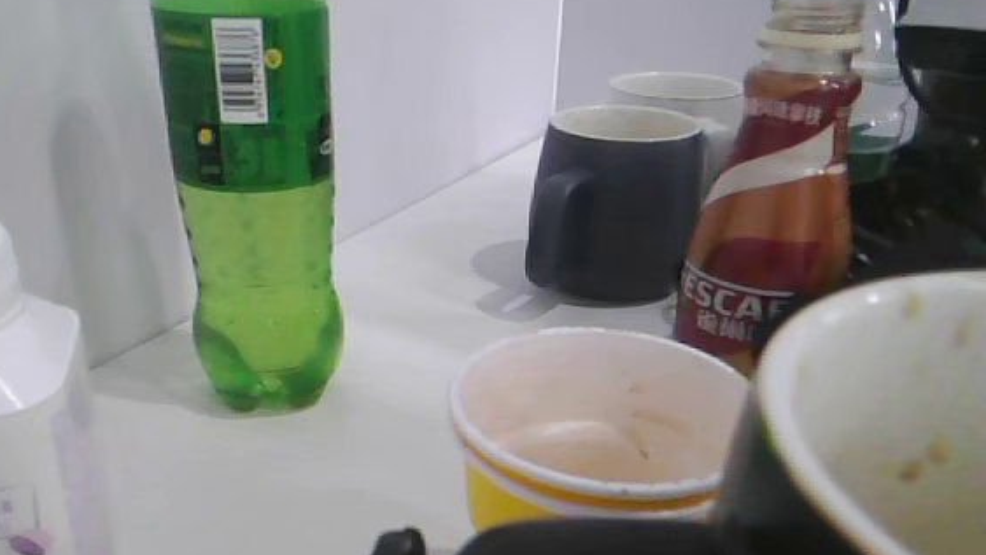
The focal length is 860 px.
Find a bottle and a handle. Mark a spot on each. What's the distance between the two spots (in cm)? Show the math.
Bottle: at (240, 35), depth ≈ 28.3 cm
Handle: at (556, 209), depth ≈ 40.7 cm
Offset in the image plane ≈ 12.7 cm
Depth offset = 40.7 - 28.3 = 12.4 cm
Straight-line distance = sqrt(offset in the image plane^2 + depth offset^2) = sqrt(12.7^2 + 12.4^2) = 17.7 cm
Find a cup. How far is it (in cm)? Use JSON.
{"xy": [613, 205], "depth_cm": 42.2}
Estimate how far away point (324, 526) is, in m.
0.284
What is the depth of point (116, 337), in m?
0.391
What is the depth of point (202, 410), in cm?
34.9
